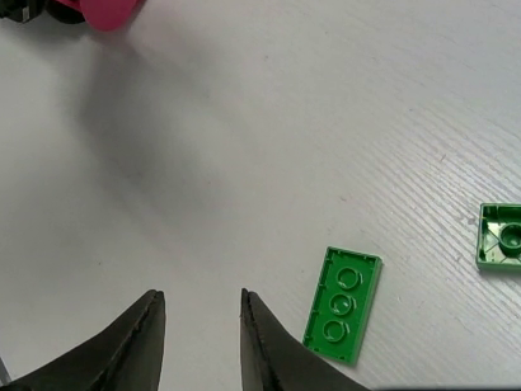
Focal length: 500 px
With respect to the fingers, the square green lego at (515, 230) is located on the right.
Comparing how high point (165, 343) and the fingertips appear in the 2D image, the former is lower.
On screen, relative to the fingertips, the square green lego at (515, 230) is higher.
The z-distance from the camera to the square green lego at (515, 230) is 25.4 cm.
